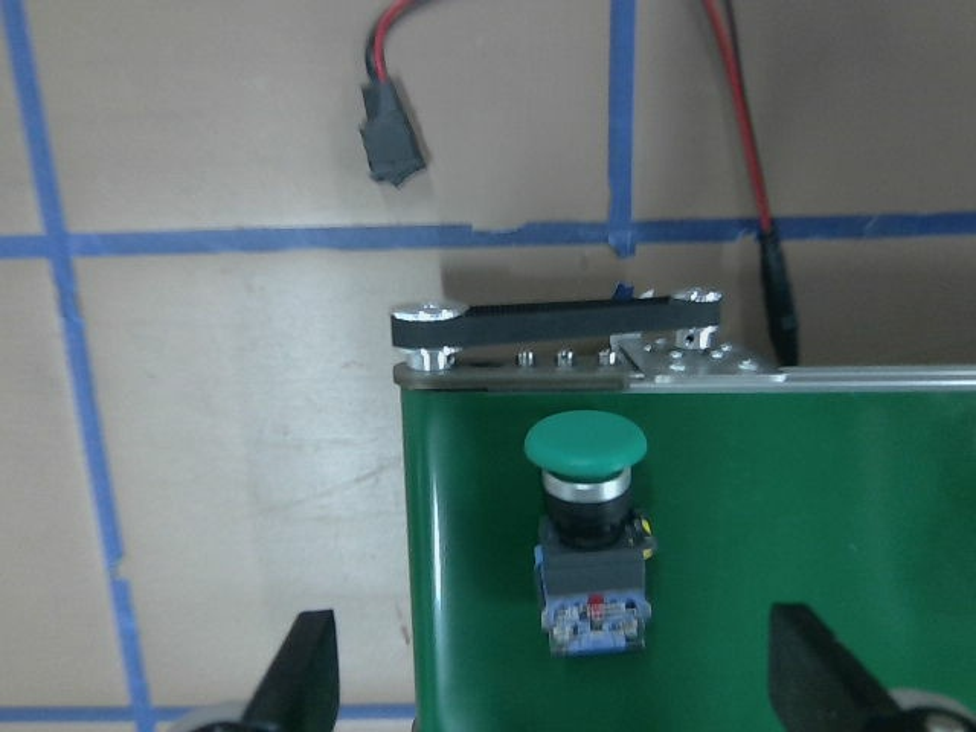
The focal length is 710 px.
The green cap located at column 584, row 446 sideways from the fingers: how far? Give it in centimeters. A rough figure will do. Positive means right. 2
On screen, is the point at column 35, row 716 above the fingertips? no
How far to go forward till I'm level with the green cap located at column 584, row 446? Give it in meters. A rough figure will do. 0.08
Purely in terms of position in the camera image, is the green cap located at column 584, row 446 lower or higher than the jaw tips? higher
